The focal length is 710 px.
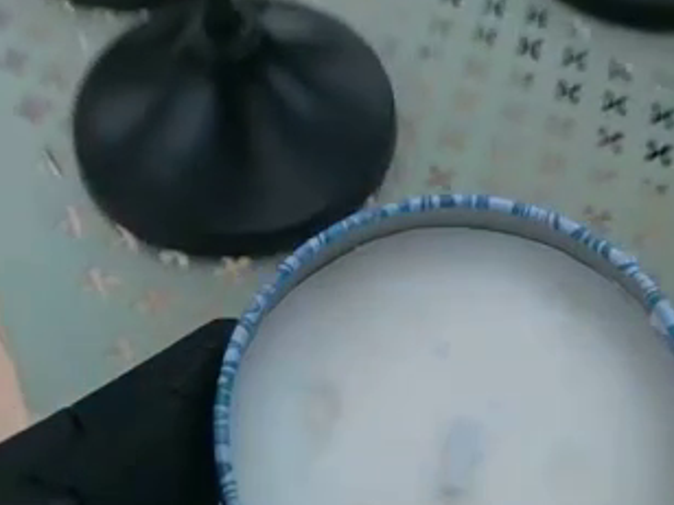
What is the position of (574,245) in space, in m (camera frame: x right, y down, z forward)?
(0.033, -0.001, 0.095)

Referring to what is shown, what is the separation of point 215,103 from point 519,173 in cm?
6.6

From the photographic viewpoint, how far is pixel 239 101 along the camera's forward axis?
5.48 inches

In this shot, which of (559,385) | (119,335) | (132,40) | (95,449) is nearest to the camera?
(95,449)

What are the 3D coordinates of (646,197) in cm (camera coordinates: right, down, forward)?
(6.7, -1.2, 14.9)

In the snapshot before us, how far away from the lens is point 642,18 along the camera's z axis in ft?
0.555

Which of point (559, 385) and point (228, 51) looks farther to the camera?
point (228, 51)

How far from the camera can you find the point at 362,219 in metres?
0.100

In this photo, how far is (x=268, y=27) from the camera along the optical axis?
0.151 meters

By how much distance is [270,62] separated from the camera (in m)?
0.145

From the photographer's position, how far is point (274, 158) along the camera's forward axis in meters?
0.136

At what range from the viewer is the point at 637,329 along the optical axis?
92 mm

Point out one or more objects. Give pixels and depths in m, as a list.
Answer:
- blue-rimmed white candle (462, 409): 0.091 m

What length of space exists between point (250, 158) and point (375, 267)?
0.046 m

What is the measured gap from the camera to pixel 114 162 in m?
0.142

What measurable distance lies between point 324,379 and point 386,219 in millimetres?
24

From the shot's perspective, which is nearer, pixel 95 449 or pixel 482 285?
pixel 95 449

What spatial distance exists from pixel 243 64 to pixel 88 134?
0.035 m
